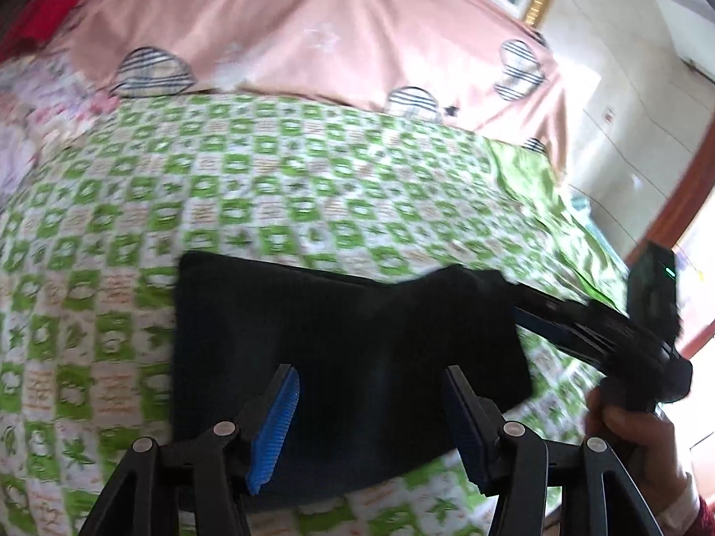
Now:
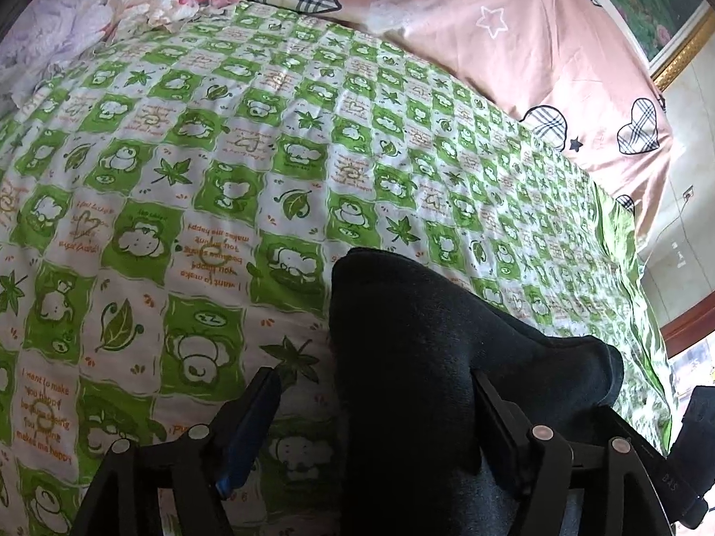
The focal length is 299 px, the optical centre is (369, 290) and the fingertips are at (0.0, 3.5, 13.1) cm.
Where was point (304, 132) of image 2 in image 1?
[168, 197]
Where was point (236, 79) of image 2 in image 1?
[124, 174]
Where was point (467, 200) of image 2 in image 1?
[308, 199]
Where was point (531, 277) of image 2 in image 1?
[382, 240]
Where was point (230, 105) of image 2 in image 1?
[122, 195]
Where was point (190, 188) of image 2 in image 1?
[103, 256]
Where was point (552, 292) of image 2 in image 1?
[415, 247]
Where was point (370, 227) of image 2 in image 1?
[214, 245]
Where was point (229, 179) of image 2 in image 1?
[124, 244]
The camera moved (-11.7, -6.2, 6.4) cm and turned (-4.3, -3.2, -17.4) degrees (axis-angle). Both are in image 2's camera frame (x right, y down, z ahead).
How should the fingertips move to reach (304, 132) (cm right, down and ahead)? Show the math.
In image 1: (168, 197)
Lens distortion: too large to triangulate
Depth by eye ≈ 20.9 cm
Right of the camera ≈ -5.2 cm
Down from the camera ≈ -12.6 cm
Offset = (right, down, depth) - fingertips = (-5.2, -12.6, 20.9) - (0.0, 3.5, 13.1) = (-5.2, -16.1, 7.8) cm
Between the fingers? no
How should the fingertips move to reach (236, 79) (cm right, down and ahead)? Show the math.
In image 1: (124, 174)
Lens distortion: too large to triangulate
Depth by eye ≈ 19.3 cm
Right of the camera ≈ -11.6 cm
Down from the camera ≈ -18.5 cm
Offset = (right, down, depth) - fingertips = (-11.6, -18.5, 19.3) - (0.0, 3.5, 13.1) = (-11.6, -22.0, 6.2) cm
Between the fingers? no
